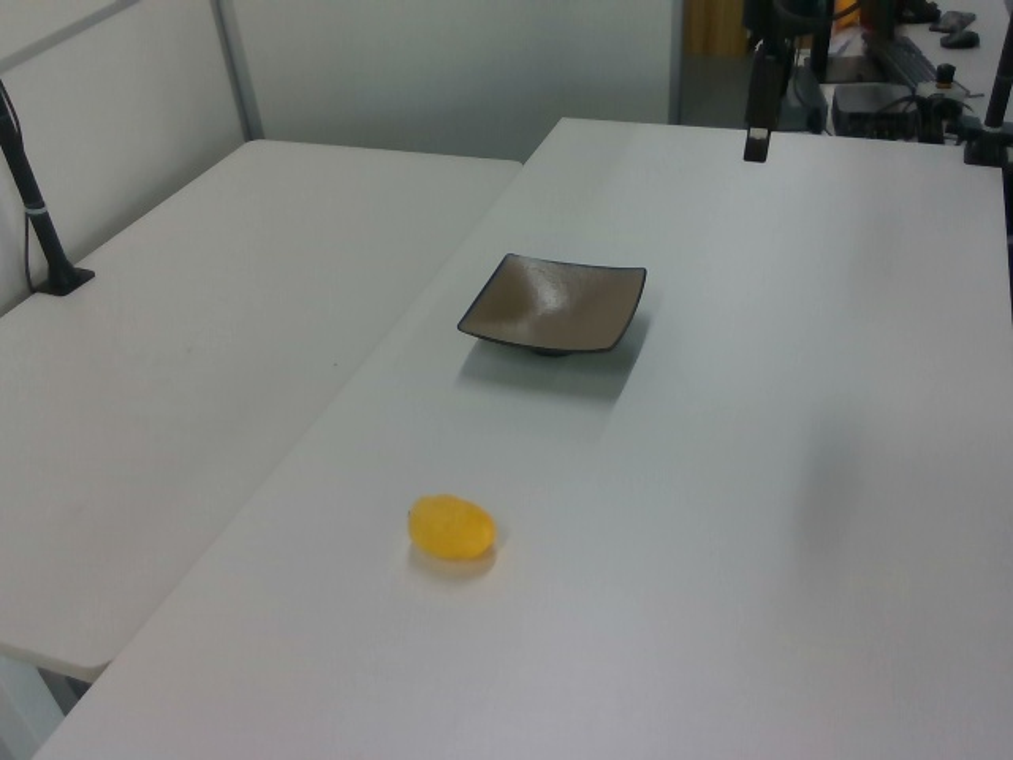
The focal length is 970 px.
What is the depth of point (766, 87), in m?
0.874
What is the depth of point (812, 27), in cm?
87.9
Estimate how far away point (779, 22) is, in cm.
87.2
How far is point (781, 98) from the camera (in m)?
0.904
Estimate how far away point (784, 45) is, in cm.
88.4
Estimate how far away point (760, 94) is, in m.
0.878
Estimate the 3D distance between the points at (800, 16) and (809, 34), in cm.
2.2
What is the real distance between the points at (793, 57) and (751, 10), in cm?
6.1
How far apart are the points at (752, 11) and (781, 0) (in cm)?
3.0
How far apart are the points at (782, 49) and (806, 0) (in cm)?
4.5
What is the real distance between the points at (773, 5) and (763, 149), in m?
0.130
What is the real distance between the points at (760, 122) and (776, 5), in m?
0.102
